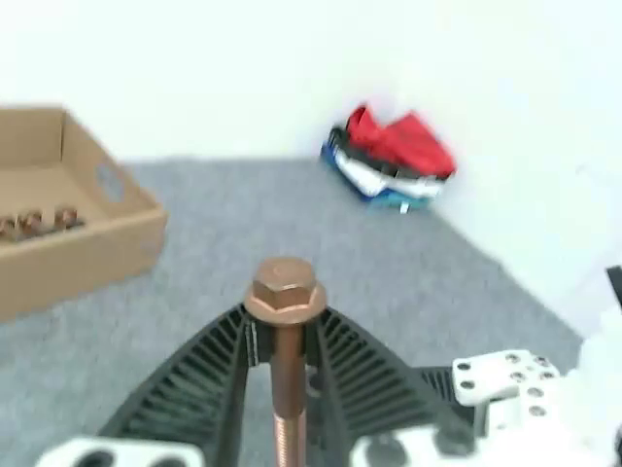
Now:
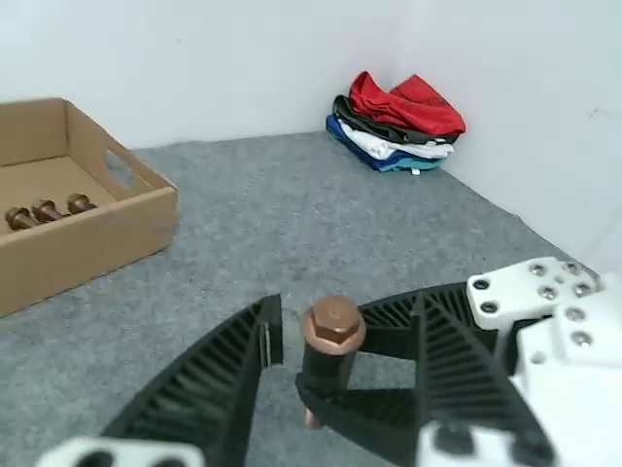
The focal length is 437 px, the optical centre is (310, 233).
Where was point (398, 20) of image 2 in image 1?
[401, 60]
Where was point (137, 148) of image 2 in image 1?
[131, 162]
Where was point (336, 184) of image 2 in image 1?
[325, 215]
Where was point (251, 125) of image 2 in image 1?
[247, 147]
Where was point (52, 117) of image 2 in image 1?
[50, 127]
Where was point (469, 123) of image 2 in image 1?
[461, 165]
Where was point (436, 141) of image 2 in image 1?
[427, 180]
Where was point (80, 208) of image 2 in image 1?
[67, 223]
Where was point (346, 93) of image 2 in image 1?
[343, 125]
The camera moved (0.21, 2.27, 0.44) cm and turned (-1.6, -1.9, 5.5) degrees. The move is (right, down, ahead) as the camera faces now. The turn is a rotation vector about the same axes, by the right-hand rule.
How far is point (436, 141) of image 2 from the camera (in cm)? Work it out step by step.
In image 1: (427, 180)
Lens distortion: small
Corrected for the turn = (427, 180) rotated by (1.6, 1.9, -5.5) degrees = (437, 155)
Shift in y = 155 − 141 = 14 px
Pixels from centre = 155 − 233 = -78 px
Depth = (focal length × move down − pixels from centre × move ahead) ÷ shift = (437 × 2.27 − (-78) × 0.44) ÷ 14 = (991.99 − (-34.32)) ÷ 14 = 1026.31 ÷ 14 = 73.3 cm
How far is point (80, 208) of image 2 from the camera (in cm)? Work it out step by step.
In image 1: (67, 223)
Lens distortion: small
Corrected for the turn = (67, 223) rotated by (1.6, 1.9, -5.5) degrees = (85, 233)
Shift in y = 233 − 208 = 25 px
Pixels from centre = 233 − 233 = 0 px
Depth = (focal length × move down − pixels from centre × move ahead) ÷ shift = (437 × 2.27 − 0 × 0.44) ÷ 25 = (991.99 − 0) ÷ 25 = 991.99 ÷ 25 = 39.7 cm
